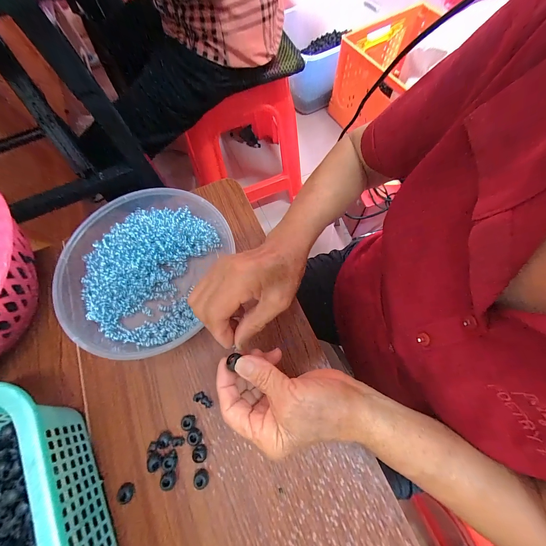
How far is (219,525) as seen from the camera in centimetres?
24.8

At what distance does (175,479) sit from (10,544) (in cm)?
13.8

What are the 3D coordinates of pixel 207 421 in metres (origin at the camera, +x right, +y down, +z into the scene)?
(-0.075, 0.172, 0.281)

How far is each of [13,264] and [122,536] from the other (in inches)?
12.31

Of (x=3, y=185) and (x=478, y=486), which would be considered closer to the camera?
(x=478, y=486)

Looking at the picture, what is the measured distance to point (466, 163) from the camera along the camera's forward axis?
18.5 centimetres

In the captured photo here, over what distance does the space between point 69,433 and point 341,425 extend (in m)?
0.274

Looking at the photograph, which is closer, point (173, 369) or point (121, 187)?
point (173, 369)

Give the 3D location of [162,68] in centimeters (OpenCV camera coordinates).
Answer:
(-22.3, -41.0, 48.8)

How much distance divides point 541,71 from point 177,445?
1.390ft

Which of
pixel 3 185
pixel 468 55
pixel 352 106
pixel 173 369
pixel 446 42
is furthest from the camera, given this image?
pixel 352 106

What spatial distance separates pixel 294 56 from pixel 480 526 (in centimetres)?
83.9

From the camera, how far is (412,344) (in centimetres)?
24.3

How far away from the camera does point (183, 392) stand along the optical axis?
29.5cm

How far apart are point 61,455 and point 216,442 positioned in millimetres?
143

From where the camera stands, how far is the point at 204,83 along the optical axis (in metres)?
0.513

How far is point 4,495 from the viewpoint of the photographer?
23.1 centimetres

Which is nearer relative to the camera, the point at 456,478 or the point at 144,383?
the point at 456,478

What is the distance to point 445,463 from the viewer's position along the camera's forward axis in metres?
0.191

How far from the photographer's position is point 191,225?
347mm

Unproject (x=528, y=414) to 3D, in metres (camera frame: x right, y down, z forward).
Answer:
(0.176, 0.098, 0.168)

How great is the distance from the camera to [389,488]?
0.812ft

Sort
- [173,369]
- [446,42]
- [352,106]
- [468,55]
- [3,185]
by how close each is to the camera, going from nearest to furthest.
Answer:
[468,55]
[173,369]
[3,185]
[446,42]
[352,106]
